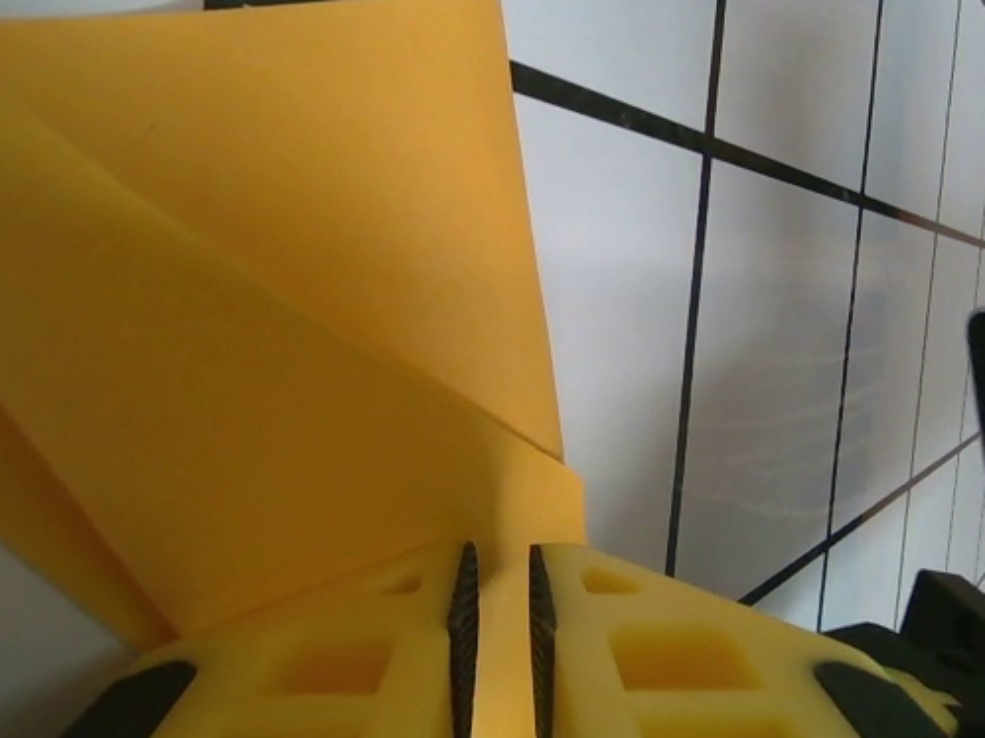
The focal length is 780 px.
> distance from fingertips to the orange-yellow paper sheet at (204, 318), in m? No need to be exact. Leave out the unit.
0.05
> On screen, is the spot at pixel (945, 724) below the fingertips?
yes
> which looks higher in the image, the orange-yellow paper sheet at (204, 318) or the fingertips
the orange-yellow paper sheet at (204, 318)
